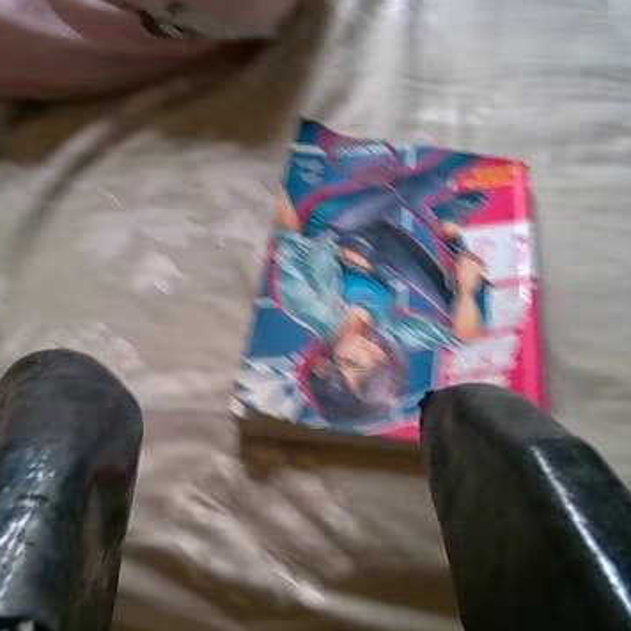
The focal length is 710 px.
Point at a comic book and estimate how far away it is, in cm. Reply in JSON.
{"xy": [396, 286], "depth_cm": 36.1}
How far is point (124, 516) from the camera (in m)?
0.08
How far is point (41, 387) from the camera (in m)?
0.09
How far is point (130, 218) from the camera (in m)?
0.40
